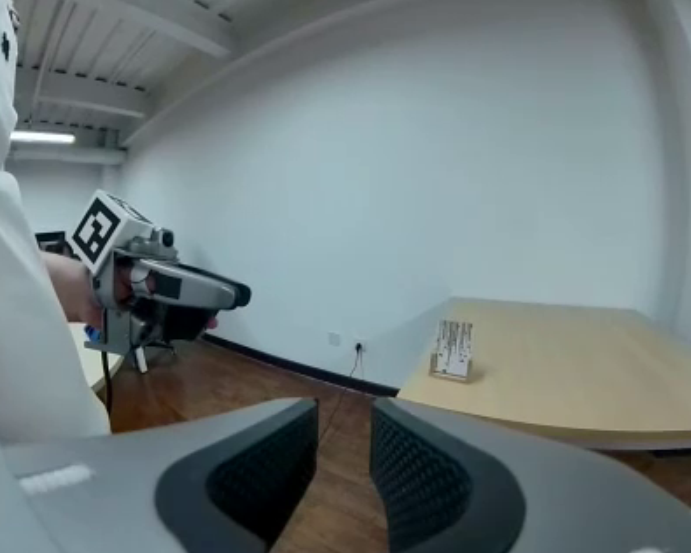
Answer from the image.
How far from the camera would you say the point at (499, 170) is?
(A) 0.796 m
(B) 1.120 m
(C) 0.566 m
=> B
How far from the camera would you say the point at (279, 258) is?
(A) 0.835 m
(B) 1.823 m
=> B
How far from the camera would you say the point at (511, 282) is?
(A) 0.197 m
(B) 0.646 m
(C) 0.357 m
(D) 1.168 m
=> D
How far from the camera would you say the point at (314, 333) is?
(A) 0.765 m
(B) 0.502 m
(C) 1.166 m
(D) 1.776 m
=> D
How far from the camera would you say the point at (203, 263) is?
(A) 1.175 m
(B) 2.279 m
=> B
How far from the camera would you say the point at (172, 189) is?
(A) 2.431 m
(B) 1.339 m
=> A
